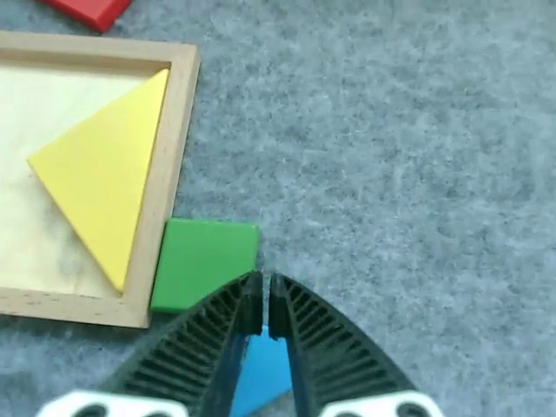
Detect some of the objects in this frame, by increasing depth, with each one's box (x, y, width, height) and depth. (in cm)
1. blue block: [229, 327, 63, 90], 13.4 cm
2. green square block: [150, 218, 109, 95], 14.6 cm
3. yellow triangle block: [28, 70, 141, 221], 15.5 cm
4. wooden tray: [0, 31, 199, 297], 17.6 cm

